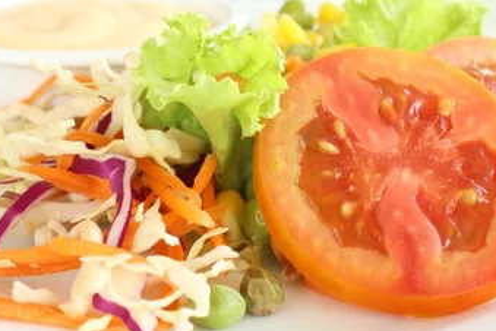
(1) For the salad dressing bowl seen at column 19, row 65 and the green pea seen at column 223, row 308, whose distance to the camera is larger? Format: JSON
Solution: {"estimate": "salad dressing bowl"}
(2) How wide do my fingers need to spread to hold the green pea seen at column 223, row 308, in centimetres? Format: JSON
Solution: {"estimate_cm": 0.8}
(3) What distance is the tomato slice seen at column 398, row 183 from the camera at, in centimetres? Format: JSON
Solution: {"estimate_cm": 32.4}
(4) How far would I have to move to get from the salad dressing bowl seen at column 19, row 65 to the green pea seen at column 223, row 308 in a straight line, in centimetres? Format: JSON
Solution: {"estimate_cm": 12.6}
